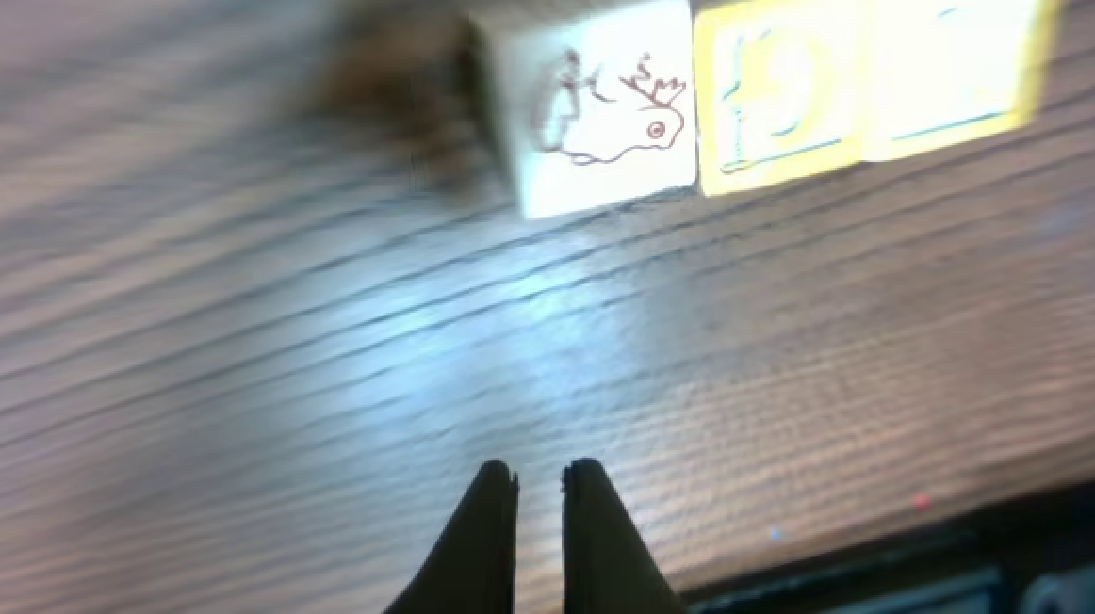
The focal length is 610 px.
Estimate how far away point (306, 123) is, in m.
0.118
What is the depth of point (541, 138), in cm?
9.6
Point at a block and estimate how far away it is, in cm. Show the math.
Location: (587, 74)
Opposite edges: (489, 117), (692, 97)
Size in the image = √((692 - 489)² + (117 - 97)²) = 204 px
Physical size ≈ 3.2 cm
Depth = focal length × physical size / size in the image = 610 × 3.2 / 204 = 9.6 cm
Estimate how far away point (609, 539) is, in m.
0.069
